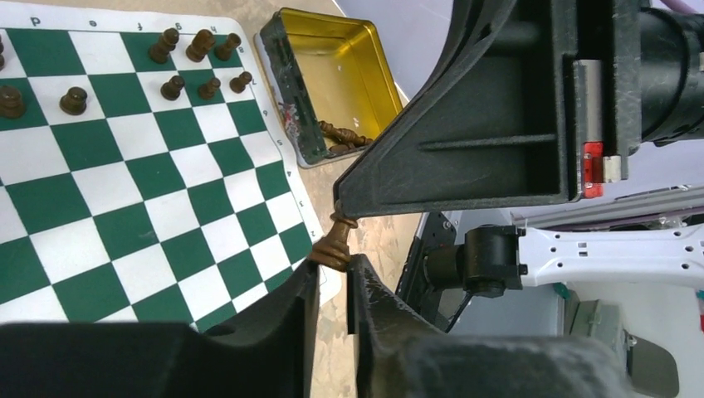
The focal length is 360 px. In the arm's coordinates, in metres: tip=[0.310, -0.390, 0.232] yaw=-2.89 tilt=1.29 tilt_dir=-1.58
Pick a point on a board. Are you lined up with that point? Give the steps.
Board: at (159, 228)
Going straight down, the gripper lands at: (172, 297)
Error right in the image ≈ -0.021 m
Error up in the image ≈ 0.056 m
Image right, in the arm's axes = (cos(yaw), sin(yaw)) = (cos(-2.89), sin(-2.89)) = (-0.969, -0.249)
Image up, in the arm's axes = (-sin(yaw), cos(yaw)) = (0.249, -0.969)
Move = error right × image right + error up × image up = -0.021 × (-0.969, -0.249) + 0.056 × (0.249, -0.969) = (0.034, -0.049) m
Goal = tip + move = (0.310, -0.390) + (0.034, -0.049) = (0.344, -0.439) m
Length of the move = √(0.034² + (-0.049)²) = 0.060 m
Lined up (within 0.02 m)? 0.060 ≥ 0.02, so no
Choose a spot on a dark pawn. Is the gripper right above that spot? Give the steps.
Dark pawn: at (71, 103)
Going straight down, the gripper lands at: (172, 297)
Error right in the image ≈ -0.101 m
Error up in the image ≈ 0.132 m
Image right, in the arm's axes = (cos(yaw), sin(yaw)) = (cos(-2.89), sin(-2.89)) = (-0.969, -0.249)
Image up, in the arm's axes = (-sin(yaw), cos(yaw)) = (0.249, -0.969)
Move = error right × image right + error up × image up = -0.101 × (-0.969, -0.249) + 0.132 × (0.249, -0.969) = (0.131, -0.103) m
Goal = tip + move = (0.310, -0.390) + (0.131, -0.103) = (0.441, -0.493) m
Length of the move = √(0.131² + (-0.103)²) = 0.167 m
Lined up (within 0.02 m)? 0.167 ≥ 0.02, so no
